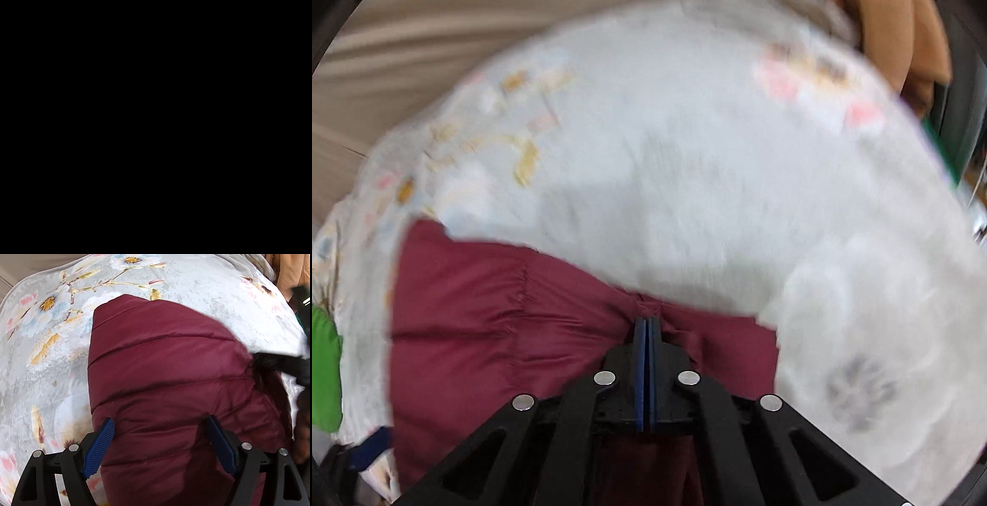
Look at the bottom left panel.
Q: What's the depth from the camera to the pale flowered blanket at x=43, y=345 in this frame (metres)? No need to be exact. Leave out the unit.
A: 0.27
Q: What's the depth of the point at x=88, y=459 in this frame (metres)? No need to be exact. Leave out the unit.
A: 0.06
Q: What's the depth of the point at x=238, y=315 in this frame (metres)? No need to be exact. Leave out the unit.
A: 0.28
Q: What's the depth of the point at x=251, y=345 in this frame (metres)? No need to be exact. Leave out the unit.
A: 0.25
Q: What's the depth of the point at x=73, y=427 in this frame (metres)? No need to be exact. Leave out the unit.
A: 0.20
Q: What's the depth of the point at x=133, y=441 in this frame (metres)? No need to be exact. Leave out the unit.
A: 0.10
